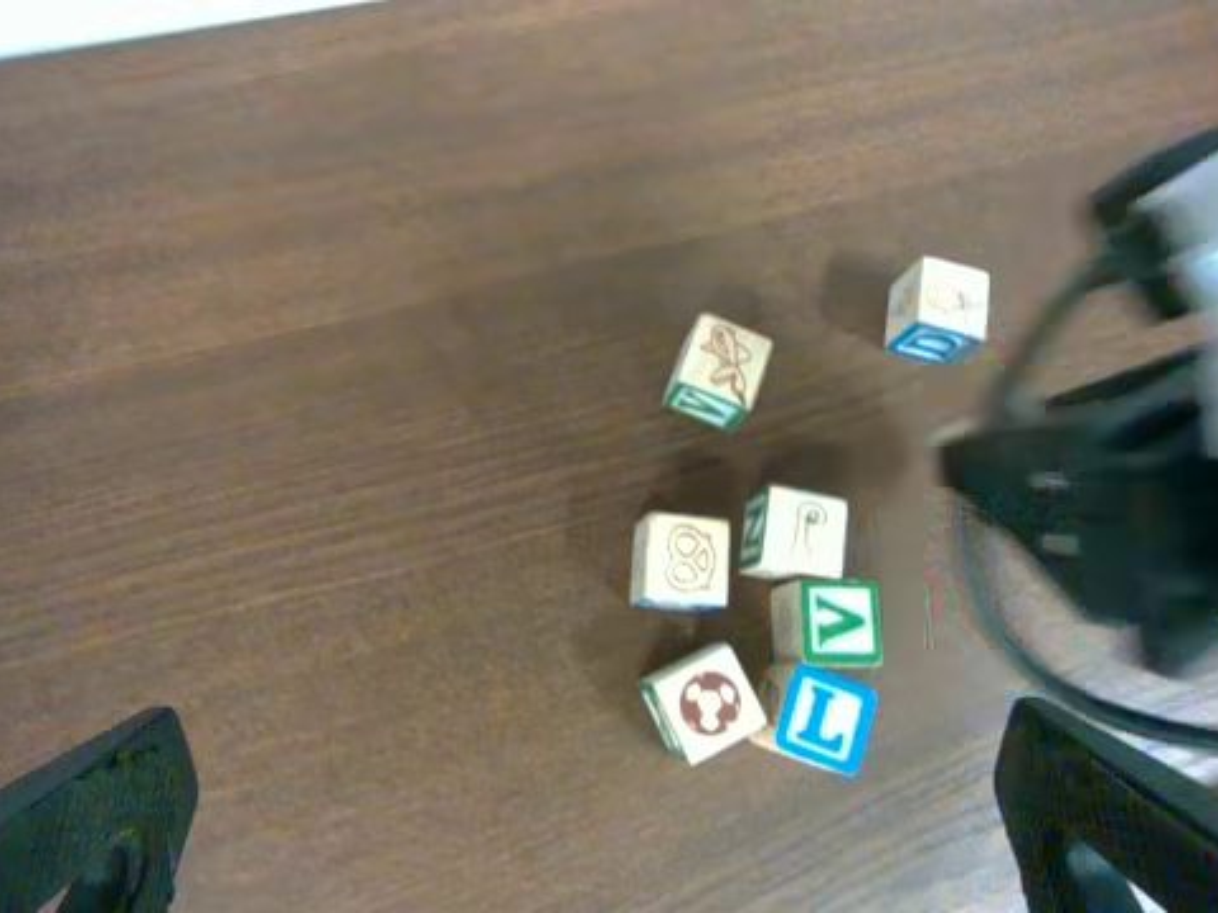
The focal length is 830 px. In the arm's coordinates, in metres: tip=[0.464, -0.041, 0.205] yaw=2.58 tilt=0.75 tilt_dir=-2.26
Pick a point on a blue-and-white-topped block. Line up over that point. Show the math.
Blue-and-white-topped block: pixel (940, 292)
Where the gripper would land: (528, 718)
Gap right in the picture ~ 0.159 m
Gap up in the picture ~ 0.166 m
Picture right, in the arm's axes = (cos(yaw), sin(yaw)) = (cos(2.58), sin(2.58)) = (-0.846, 0.533)
Picture up, in the arm's axes = (-sin(yaw), cos(yaw)) = (-0.533, -0.846)
Move = gap right * picture right + gap up * picture up = 0.159 * (-0.846, 0.533) + 0.166 * (-0.533, -0.846) = (-0.223, -0.056) m
Goal = tip + move = (0.464, -0.041) + (-0.223, -0.056) = (0.241, -0.097) m
Distance to move = sqrt((-0.223)**2 + (-0.056)**2) = 0.230 m
Lined up before the move (within 0.02 m)? 0.230 >= 0.02, so no
